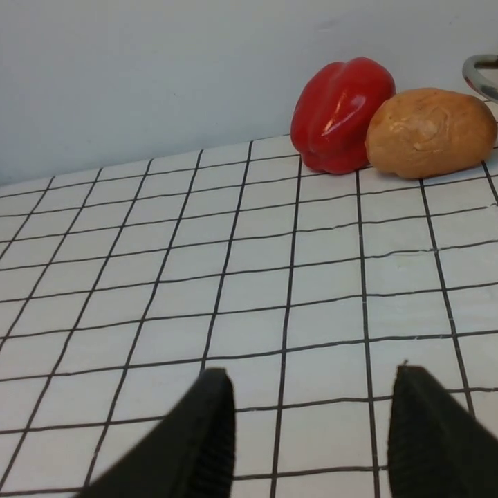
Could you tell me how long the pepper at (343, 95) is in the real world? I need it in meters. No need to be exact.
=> 0.09 m
